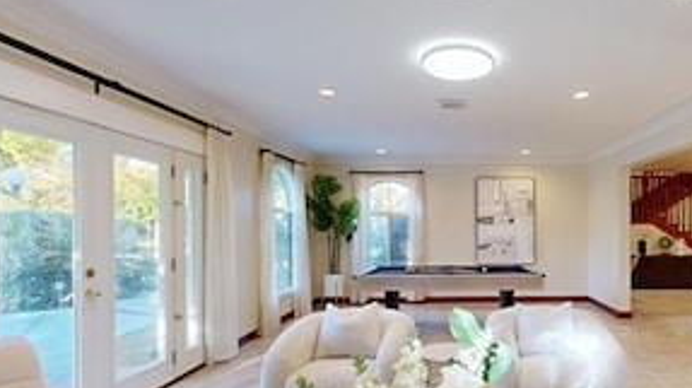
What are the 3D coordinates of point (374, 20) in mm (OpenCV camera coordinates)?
(245, -1015, 3023)

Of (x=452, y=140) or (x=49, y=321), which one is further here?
(x=452, y=140)

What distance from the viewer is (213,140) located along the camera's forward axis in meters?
5.34

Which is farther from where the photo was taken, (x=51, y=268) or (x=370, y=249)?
(x=370, y=249)

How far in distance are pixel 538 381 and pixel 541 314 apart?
1.60 ft

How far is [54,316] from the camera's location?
3.68 meters

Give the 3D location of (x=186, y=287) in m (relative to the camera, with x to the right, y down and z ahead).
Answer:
(-1.32, 0.91, 5.02)

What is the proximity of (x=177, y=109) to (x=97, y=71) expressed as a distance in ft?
2.80

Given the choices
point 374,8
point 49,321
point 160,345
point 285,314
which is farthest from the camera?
point 285,314

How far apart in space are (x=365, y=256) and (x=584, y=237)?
3861 millimetres

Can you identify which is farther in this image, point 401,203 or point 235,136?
point 401,203

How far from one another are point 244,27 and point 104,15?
765 millimetres

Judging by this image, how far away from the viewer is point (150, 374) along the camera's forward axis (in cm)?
445

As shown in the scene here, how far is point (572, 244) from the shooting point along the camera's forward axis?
7.82m

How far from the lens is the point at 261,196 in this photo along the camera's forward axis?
6.54m

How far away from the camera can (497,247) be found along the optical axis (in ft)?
26.2

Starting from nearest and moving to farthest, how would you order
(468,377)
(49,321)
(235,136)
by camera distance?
(468,377), (49,321), (235,136)

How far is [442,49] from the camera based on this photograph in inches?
132

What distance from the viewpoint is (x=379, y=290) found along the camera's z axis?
19.5 ft

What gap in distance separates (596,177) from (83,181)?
6858 millimetres

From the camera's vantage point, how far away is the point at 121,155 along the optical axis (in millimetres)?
4298

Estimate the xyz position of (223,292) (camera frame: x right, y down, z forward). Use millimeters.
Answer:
(-1084, 1030, 5350)

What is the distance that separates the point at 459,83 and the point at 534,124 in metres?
1.93
